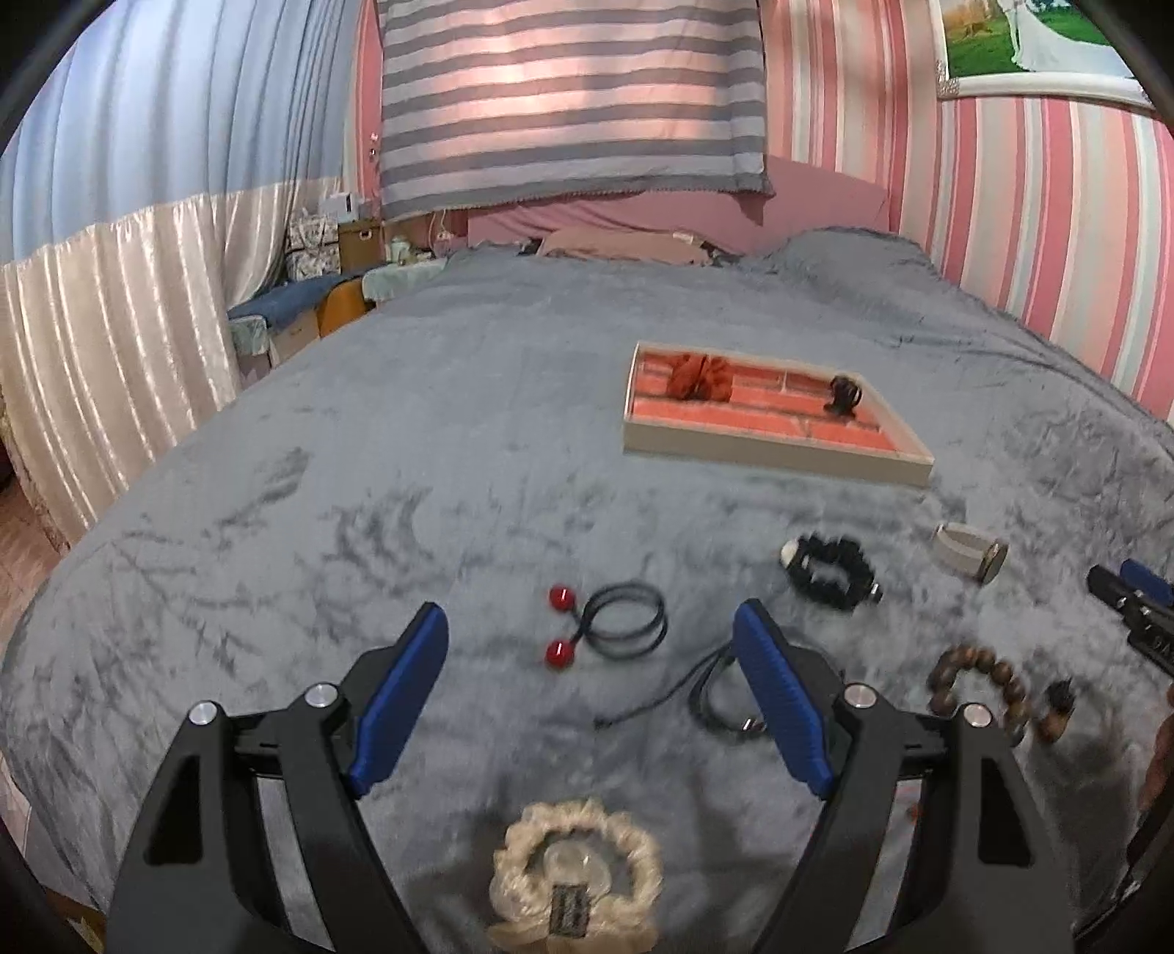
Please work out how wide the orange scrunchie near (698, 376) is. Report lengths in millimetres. 53 millimetres.
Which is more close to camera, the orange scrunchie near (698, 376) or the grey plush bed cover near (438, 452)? The grey plush bed cover.
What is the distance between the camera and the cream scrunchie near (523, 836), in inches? 5.5 inches.
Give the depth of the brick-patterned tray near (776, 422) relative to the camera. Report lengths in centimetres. 48.5 centimetres.
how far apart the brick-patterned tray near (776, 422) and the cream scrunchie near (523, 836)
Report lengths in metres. 0.471 metres.
